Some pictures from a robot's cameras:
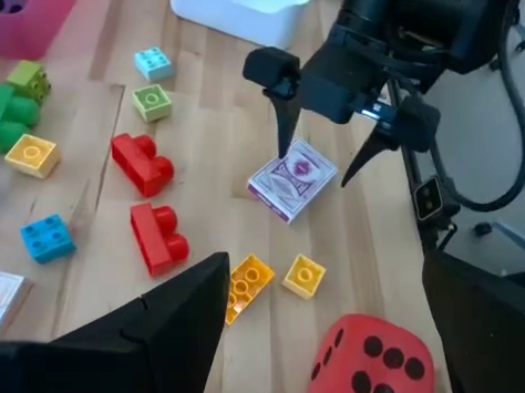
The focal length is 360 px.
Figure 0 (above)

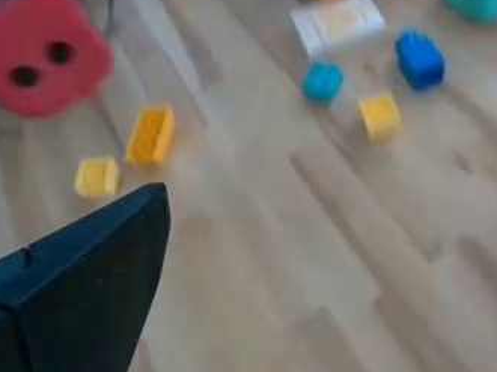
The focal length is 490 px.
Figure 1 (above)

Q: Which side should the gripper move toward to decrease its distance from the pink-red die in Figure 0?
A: Right
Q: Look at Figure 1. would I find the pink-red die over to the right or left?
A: Left
